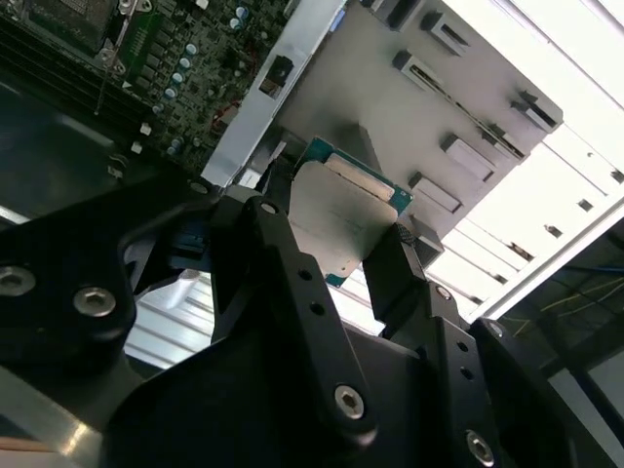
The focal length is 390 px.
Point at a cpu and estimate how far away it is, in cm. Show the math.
Position in the image: (337, 218)
Edge pixels: (291, 183), (377, 243)
Apparent span = √((377 - 291)² + (243 - 183)²) = 105 px
True span ≈ 4.3 cm
Depth = focal length × true span / apparent span = 390 × 4.3 / 105 = 16.0 cm
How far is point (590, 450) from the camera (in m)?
0.083
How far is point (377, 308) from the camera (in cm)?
13.7
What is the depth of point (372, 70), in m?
0.335
